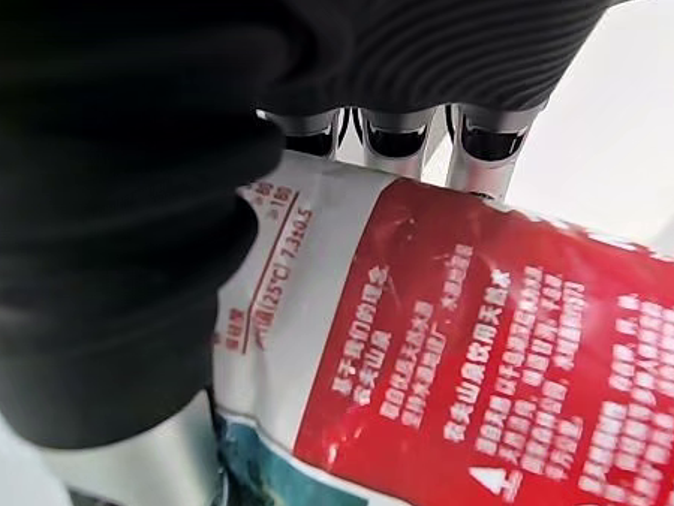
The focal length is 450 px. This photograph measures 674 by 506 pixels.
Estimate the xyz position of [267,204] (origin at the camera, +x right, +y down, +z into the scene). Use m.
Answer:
(-0.014, -0.010, 0.090)

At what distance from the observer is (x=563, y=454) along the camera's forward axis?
71mm

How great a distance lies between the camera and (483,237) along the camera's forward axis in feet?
0.284

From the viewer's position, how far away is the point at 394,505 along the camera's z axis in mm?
74

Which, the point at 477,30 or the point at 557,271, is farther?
the point at 557,271

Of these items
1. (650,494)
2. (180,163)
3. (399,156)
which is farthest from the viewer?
(399,156)

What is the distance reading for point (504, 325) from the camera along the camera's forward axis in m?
0.079

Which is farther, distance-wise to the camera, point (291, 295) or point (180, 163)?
point (291, 295)

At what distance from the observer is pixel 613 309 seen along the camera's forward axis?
7.9cm

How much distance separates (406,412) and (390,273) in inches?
0.98

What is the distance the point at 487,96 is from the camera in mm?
79

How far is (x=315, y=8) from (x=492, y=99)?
4.4cm

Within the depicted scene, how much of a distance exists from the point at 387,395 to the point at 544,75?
2.42 inches

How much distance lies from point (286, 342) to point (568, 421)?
50 millimetres

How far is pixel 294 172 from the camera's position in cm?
9.4

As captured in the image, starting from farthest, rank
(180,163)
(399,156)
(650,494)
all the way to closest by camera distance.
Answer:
(399,156), (650,494), (180,163)

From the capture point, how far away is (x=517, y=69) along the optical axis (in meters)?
0.072

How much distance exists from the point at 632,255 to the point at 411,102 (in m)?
0.053

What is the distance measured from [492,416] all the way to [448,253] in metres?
0.030

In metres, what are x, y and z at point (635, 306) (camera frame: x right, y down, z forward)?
(0.055, 0.010, 0.080)

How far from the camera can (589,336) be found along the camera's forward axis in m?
0.077

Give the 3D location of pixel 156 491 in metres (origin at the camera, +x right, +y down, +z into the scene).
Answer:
(-0.029, 0.038, 0.072)

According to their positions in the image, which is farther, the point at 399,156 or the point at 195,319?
the point at 399,156
